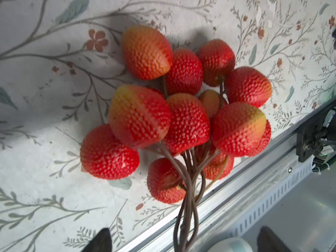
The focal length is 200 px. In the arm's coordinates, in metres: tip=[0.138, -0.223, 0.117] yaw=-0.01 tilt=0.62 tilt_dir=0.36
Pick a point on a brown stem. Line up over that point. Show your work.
Brown stem: at (185, 217)
Where the gripper would land: (114, 158)
Error right in the picture ≈ 0.026 m
Error up in the picture ≈ -0.021 m
Picture right, in the arm's axes = (cos(yaw), sin(yaw)) = (cos(-0.01), sin(-0.01)) = (1.000, -0.010)
Picture up, in the arm's axes = (-sin(yaw), cos(yaw)) = (0.010, 1.000)
Move = error right × picture right + error up × picture up = 0.026 × (1.000, -0.010) + (-0.021) × (0.010, 1.000) = (0.026, -0.021) m
New position = tip + move = (0.138, -0.223) + (0.026, -0.021) = (0.164, -0.244) m
Length of the move = √(0.026² + (-0.021)²) = 0.033 m
Lined up to begin with (within 0.02 m)? 0.033 ≥ 0.02, so no
